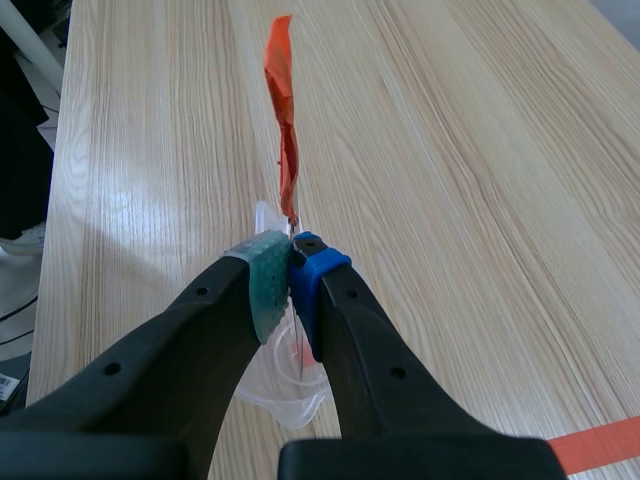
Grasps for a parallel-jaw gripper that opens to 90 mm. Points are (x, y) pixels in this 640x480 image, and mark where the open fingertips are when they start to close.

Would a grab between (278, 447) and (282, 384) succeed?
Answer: Yes

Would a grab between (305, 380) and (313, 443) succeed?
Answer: Yes

